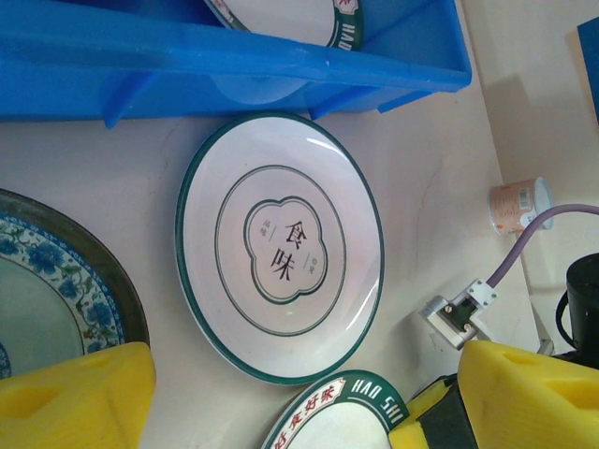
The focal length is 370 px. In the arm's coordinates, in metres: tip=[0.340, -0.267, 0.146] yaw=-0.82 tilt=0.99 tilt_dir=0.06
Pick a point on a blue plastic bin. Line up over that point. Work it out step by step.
Blue plastic bin: pixel (110, 60)
Spot straight below the gripper: (131, 341)
Offset right in the image ≈ -0.046 m
Offset up in the image ≈ 0.084 m
Image right, in the arm's axes = (cos(yaw), sin(yaw)) = (cos(-0.82), sin(-0.82)) = (0.682, -0.731)
Image up, in the arm's axes = (-sin(yaw), cos(yaw)) = (0.731, 0.682)
Move = offset right · image right + offset up · image up = -0.046 · (0.682, -0.731) + 0.084 · (0.731, 0.682) = (0.030, 0.091) m
Target = tip + move = (0.340, -0.267) + (0.030, 0.091) = (0.370, -0.176) m
Distance to move = √(0.030² + 0.091²) = 0.096 m
Lined up before moving (within 0.02 m)? 0.096 ≥ 0.02, so no
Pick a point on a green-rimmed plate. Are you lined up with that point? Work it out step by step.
Green-rimmed plate: pixel (279, 236)
Spot straight below the gripper: (131, 341)
Offset right in the image ≈ 0.090 m
Offset up in the image ≈ 0.066 m
Image right, in the arm's axes = (cos(yaw), sin(yaw)) = (cos(-0.82), sin(-0.82)) = (0.682, -0.731)
Image up, in the arm's axes = (-sin(yaw), cos(yaw)) = (0.731, 0.682)
Move = offset right · image right + offset up · image up = 0.090 · (0.682, -0.731) + 0.066 · (0.731, 0.682) = (0.110, -0.021) m
Target = tip + move = (0.340, -0.267) + (0.110, -0.021) = (0.450, -0.288) m
Distance to move = √(0.110² + (-0.021)²) = 0.112 m
Lined up (within 0.02 m)? 0.112 ≥ 0.02, so no
